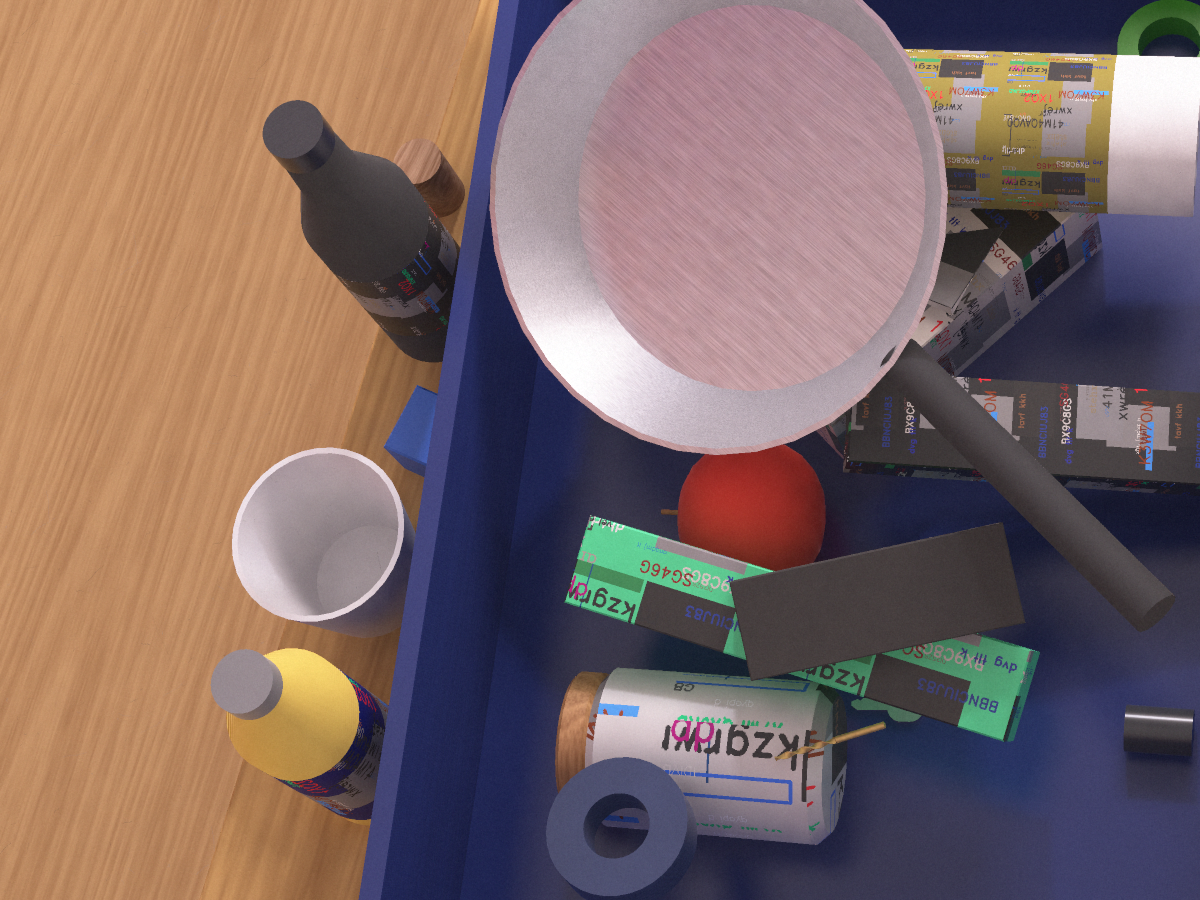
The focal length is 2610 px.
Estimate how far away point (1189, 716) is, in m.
1.239
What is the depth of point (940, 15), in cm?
141.3
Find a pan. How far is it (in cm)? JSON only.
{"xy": [748, 239], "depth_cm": 126.4}
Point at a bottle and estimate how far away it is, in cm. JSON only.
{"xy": [304, 726], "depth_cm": 121.0}
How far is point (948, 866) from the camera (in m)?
1.265
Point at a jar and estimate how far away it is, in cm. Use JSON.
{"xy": [715, 747], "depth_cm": 123.2}
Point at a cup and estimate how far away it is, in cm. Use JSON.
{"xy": [326, 543], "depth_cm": 139.4}
